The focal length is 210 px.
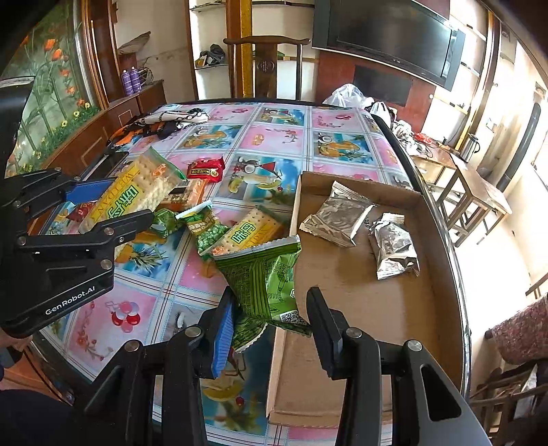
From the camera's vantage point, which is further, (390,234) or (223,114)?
(223,114)

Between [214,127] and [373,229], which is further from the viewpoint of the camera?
[214,127]

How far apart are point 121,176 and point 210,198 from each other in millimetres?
172

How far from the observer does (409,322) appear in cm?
18.9

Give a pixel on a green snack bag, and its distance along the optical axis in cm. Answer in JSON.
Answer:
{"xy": [267, 278], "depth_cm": 10.6}

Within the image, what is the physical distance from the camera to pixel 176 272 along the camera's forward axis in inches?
9.29

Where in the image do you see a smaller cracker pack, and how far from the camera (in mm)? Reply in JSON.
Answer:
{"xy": [250, 232], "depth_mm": 251}

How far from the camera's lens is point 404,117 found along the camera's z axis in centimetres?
135.3

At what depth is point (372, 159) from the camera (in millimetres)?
378

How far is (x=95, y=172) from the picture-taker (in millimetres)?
364

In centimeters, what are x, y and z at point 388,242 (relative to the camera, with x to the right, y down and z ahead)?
(14.4, 0.7, 22.7)

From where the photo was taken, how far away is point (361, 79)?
1.17 metres

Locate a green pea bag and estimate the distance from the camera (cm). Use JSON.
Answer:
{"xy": [206, 230], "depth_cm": 24.7}

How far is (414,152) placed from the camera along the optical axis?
121.3 cm

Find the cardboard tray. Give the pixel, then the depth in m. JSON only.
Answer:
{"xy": [442, 274], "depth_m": 0.201}

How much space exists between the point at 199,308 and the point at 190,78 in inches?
70.73

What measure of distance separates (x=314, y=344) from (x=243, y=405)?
0.310ft

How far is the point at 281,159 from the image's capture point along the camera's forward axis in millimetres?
374

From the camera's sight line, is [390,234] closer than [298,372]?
No

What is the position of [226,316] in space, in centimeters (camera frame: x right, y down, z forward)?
(-2.0, 3.7, 9.0)

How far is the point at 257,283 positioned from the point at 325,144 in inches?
15.84

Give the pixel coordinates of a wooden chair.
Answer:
(264, 45)

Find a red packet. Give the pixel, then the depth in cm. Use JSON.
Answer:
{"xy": [206, 170], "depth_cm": 32.2}
